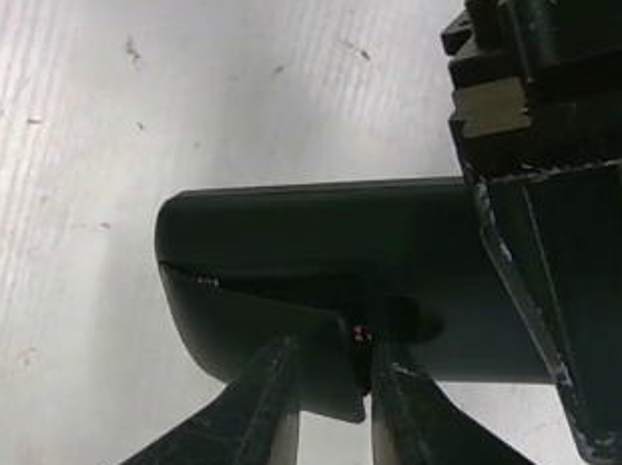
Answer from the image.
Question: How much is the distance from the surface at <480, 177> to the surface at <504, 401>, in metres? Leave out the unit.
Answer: 0.19

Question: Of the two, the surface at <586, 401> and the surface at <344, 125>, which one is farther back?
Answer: surface at <344, 125>

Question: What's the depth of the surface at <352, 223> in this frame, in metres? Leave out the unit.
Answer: 0.16

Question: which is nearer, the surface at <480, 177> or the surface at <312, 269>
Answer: surface at <480, 177>

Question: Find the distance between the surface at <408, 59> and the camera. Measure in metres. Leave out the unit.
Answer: 0.28

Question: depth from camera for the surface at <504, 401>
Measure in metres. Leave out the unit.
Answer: 0.28

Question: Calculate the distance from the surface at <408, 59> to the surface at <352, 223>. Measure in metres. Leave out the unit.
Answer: 0.14

